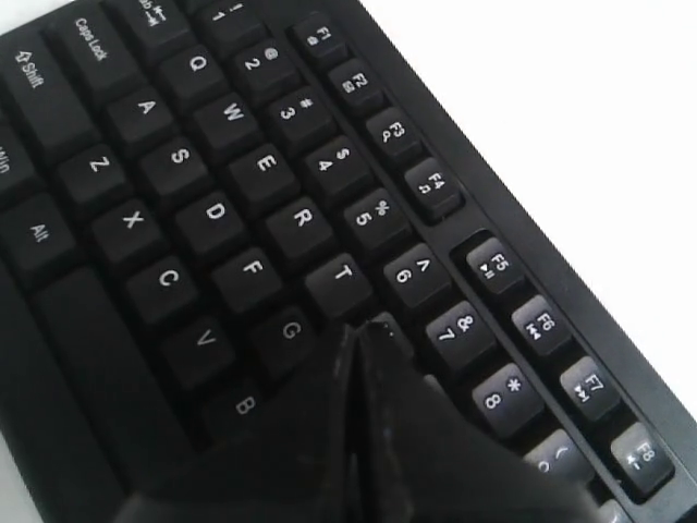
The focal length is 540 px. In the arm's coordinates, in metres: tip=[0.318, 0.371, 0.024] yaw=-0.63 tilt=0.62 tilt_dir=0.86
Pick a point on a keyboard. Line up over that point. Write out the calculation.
Keyboard: pixel (235, 177)
Where the gripper would land: (348, 389)
Gap right in the picture ≈ -0.031 m
Gap up in the picture ≈ 0.056 m
Picture right, in the arm's axes = (cos(yaw), sin(yaw)) = (cos(-0.63), sin(-0.63)) = (0.808, -0.589)
Picture up, in the arm's axes = (-sin(yaw), cos(yaw)) = (0.589, 0.808)
Move = gap right × picture right + gap up × picture up = -0.031 × (0.808, -0.589) + 0.056 × (0.589, 0.808) = (0.008, 0.064) m
New position = tip + move = (0.318, 0.371) + (0.008, 0.064) = (0.326, 0.435) m
Length of the move = √(0.008² + 0.064²) = 0.064 m
Lined up before moving (within 0.02 m)? 0.064 ≥ 0.02, so no
